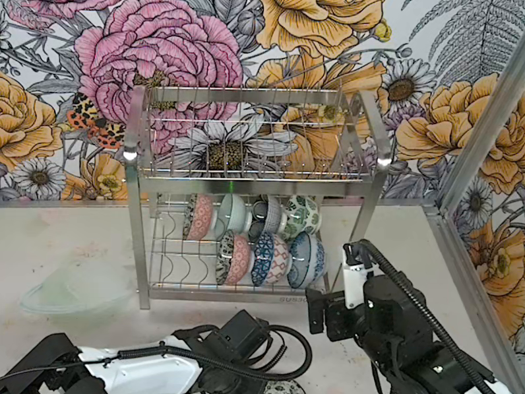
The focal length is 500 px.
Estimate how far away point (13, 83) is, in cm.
101.3
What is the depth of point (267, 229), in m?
1.05
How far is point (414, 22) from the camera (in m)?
0.94
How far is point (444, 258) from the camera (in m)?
1.14
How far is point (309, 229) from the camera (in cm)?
105.9
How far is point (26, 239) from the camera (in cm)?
115.8
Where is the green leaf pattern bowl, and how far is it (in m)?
(299, 214), 1.137 m
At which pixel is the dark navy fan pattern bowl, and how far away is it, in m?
(266, 214), 1.048 m
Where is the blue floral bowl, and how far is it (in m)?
(308, 259), 0.973 m
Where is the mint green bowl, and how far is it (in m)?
(232, 214), 1.047 m
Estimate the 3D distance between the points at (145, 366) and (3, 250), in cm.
68.8
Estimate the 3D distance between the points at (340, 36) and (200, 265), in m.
0.53
